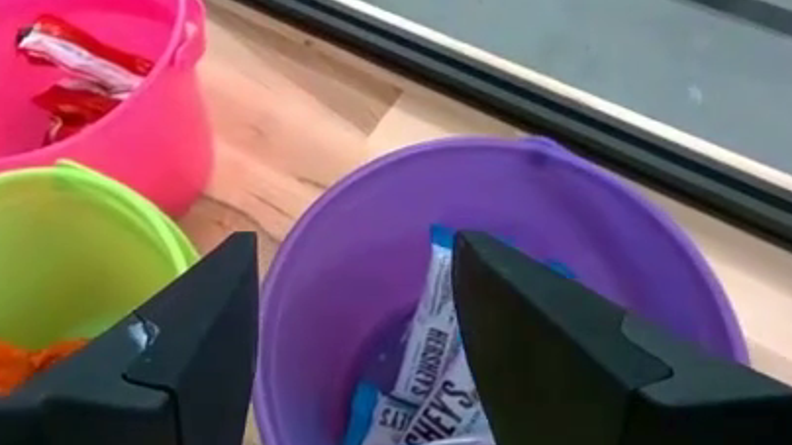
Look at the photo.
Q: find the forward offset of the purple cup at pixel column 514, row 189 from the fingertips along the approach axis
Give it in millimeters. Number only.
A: 128
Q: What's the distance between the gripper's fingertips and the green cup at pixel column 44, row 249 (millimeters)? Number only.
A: 219
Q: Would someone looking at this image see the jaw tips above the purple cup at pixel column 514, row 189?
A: no
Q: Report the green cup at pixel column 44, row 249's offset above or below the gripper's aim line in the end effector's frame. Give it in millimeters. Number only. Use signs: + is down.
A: 83
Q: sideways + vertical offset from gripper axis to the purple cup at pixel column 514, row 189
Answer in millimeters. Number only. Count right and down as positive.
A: (66, 41)
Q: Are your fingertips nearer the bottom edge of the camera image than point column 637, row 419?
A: no
